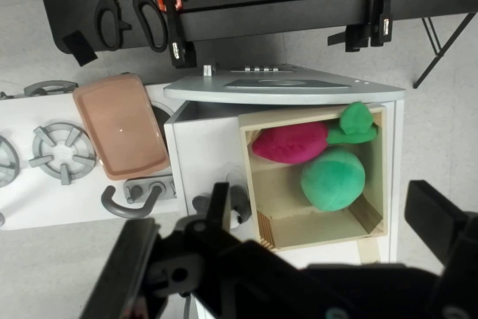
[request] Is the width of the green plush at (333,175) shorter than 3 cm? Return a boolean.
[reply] False
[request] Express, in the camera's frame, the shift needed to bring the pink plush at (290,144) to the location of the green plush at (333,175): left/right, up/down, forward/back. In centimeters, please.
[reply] Right by 4.2 cm; down by 2.9 cm; forward by 0.5 cm
